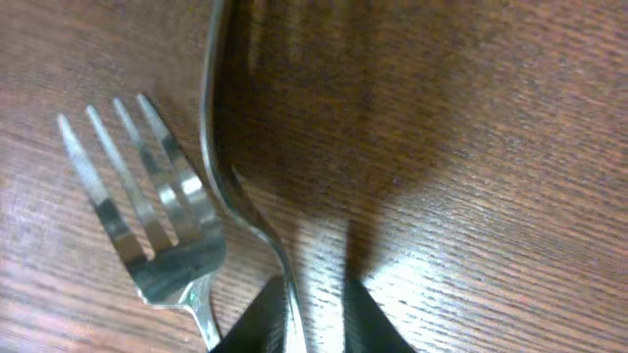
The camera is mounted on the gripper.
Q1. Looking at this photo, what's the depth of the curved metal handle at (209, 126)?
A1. 0.082 m

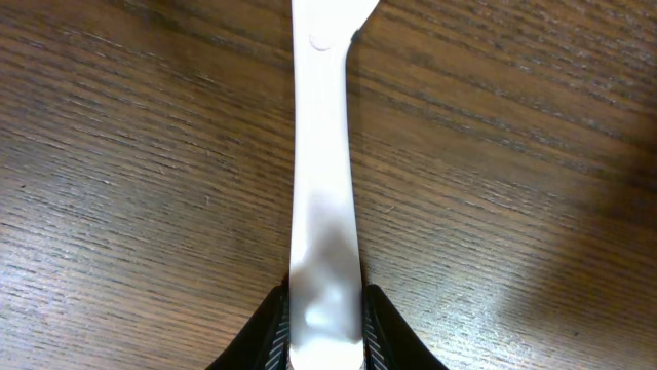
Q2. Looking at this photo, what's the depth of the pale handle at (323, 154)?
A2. 0.086 m

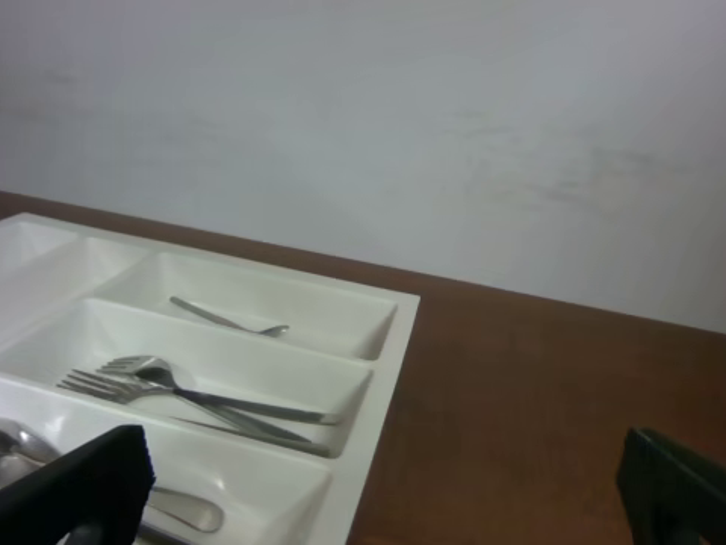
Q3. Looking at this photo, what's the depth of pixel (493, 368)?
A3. 0.465 m

